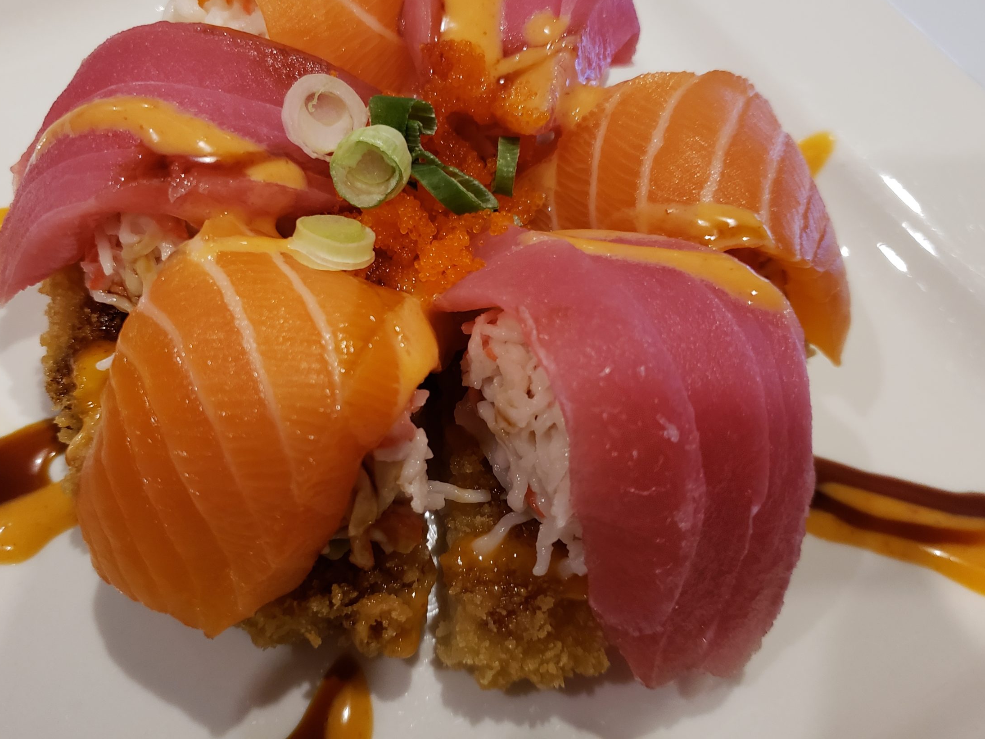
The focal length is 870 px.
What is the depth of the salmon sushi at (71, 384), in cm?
16.1
